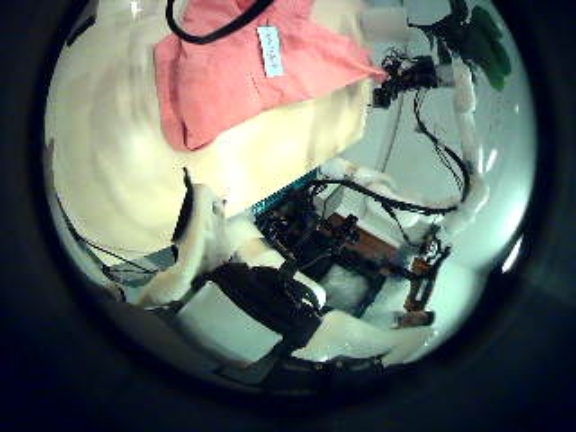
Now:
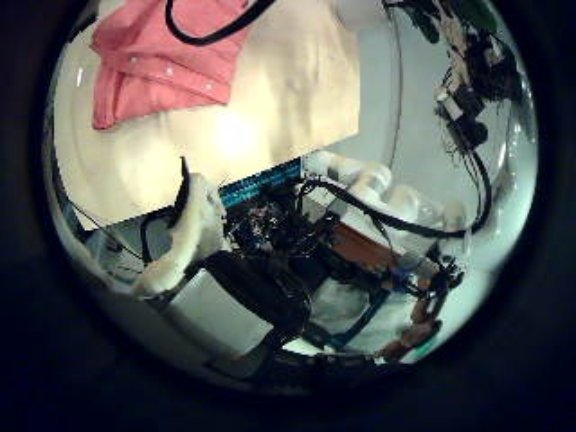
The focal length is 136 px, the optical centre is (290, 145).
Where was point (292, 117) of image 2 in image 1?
[320, 132]
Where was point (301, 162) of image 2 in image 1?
[318, 169]
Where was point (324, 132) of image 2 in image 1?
[340, 140]
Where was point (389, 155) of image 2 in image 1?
[385, 155]
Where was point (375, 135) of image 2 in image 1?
[373, 135]
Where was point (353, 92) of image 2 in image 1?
[364, 101]
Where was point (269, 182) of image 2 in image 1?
[291, 187]
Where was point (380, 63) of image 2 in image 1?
hidden
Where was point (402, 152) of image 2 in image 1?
[397, 152]
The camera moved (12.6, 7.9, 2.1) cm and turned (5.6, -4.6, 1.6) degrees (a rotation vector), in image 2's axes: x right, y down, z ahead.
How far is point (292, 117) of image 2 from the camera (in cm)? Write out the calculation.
Same point in image 1: (320, 132)
Lens distortion: small
With the camera's turn undone = (320, 132) rotated by (-5.6, 4.6, -1.6) degrees = (331, 144)
Parallax in x = 331 − 292 = 39 px
Pixels from centre = 331 − 290 = 41 px
Depth = (focal length × move right − pixels from centre × move ahead) ÷ parallax = (136 × 12.6 − 41 × 2.1) ÷ 39 = (1713.6 − 86.1) ÷ 39 = 1627.5 ÷ 39 = 41.7 cm
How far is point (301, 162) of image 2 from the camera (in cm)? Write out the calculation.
Same point in image 1: (318, 169)
Lens distortion: small
With the camera's turn undone = (318, 169) rotated by (-5.6, 4.6, -1.6) degrees = (331, 183)
Parallax in x = 331 − 301 = 30 px
Pixels from centre = 331 − 290 = 41 px
Depth = (focal length × move right − pixels from centre × move ahead) ÷ parallax = (136 × 12.6 − 41 × 2.1) ÷ 30 = (1713.6 − 86.1) ÷ 30 = 1627.5 ÷ 30 = 54.2 cm
